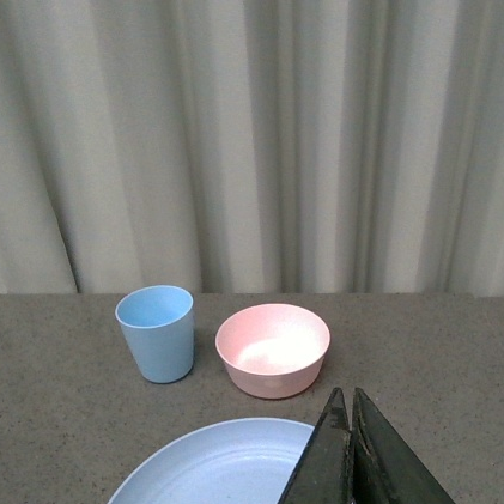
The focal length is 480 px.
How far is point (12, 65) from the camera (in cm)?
52.5
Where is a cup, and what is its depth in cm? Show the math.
Location: (169, 356)
Endpoints: (154, 286), (154, 382)
Size in the image = 382 - 286 = 96 px
Physical size ≈ 10.3 cm
Distance from the camera = focal length * physical size / size in the image = 480 * 10.3 / 96 = 51.5 cm
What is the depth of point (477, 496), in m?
0.389
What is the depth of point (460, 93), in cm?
55.2
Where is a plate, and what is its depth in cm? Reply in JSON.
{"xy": [195, 503], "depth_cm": 37.3}
